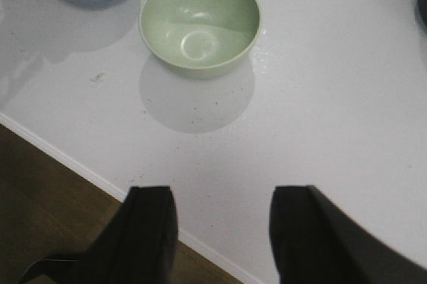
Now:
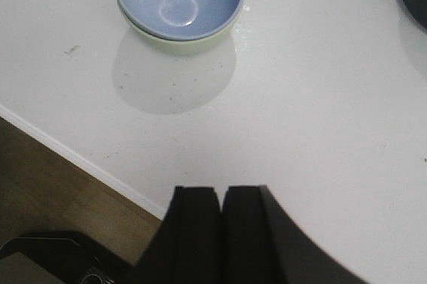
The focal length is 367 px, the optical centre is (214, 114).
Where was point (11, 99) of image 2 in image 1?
[40, 125]
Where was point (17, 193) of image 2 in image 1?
[43, 215]
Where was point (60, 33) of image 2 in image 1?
[86, 61]
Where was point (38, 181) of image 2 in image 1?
[63, 203]
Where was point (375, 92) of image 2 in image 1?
[397, 111]
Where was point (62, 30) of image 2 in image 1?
[88, 58]
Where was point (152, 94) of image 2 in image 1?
[174, 118]
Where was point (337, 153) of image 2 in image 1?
[361, 174]
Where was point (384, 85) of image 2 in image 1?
[407, 104]
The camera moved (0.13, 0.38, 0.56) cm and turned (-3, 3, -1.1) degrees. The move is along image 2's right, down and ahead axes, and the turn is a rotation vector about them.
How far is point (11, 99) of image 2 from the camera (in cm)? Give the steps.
In image 1: (40, 125)
Lens distortion: small
Without the rotation = (40, 125) rotated by (3, -3, 1.1) degrees = (16, 102)
Parallax in x = 16 - 11 = 5 px, too small to triangulate
Depth by eye ~ 39.3 cm
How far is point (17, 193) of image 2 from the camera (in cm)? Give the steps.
In image 1: (43, 215)
Lens distortion: small
Without the rotation = (43, 215) rotated by (3, -3, 1.1) degrees = (20, 193)
Parallax in x = 20 - 17 = 3 px, too small to triangulate
Depth by eye ~ 108.7 cm
